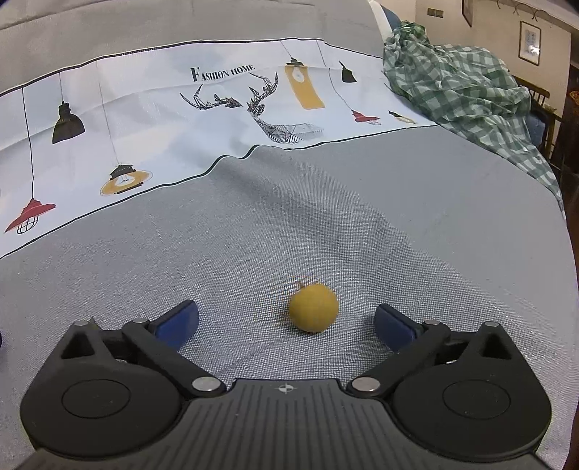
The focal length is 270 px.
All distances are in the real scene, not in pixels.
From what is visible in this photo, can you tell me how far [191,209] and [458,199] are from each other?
11.14 inches

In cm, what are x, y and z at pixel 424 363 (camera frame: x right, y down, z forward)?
(3.9, 3.5, 6.6)

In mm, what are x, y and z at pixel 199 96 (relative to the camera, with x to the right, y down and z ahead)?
(-153, -250, 400)

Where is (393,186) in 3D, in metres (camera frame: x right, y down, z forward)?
(0.113, -0.060, 0.271)

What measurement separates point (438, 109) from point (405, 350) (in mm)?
765

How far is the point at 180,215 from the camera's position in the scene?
213 mm

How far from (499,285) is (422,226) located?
8.5 cm

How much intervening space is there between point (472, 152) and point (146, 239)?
595 millimetres

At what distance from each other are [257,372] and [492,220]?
10.99 inches

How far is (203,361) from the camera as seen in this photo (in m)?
0.118

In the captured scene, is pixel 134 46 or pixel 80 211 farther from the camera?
pixel 134 46

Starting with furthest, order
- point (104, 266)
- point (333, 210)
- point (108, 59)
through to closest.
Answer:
point (108, 59) > point (333, 210) > point (104, 266)

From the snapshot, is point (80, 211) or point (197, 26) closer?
point (80, 211)

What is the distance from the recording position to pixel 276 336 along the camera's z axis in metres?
0.132

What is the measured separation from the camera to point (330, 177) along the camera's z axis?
246mm

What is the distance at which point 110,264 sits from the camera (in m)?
0.166

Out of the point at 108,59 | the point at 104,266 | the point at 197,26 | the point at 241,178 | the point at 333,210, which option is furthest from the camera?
the point at 197,26

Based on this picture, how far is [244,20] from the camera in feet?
1.364

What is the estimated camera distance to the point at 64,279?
0.492 ft

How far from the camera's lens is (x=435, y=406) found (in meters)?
0.045

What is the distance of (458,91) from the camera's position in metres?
0.560

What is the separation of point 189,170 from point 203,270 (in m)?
0.162

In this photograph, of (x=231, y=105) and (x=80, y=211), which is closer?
(x=80, y=211)
